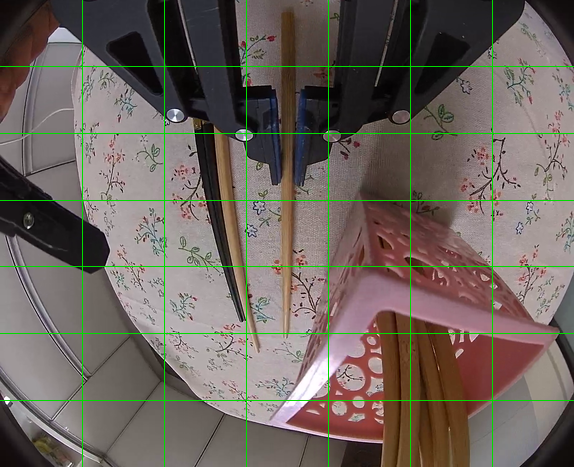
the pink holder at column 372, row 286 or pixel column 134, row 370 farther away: pixel column 134, row 370
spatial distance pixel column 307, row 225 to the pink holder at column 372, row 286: 0.107 m
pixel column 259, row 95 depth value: 0.065 m
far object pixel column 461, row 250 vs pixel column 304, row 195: pixel column 304, row 195
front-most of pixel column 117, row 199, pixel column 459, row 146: pixel column 459, row 146
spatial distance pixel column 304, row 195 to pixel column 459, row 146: 0.102 m
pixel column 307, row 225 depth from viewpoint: 0.138 m
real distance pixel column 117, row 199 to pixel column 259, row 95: 0.200 m
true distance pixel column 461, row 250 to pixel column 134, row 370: 1.185 m
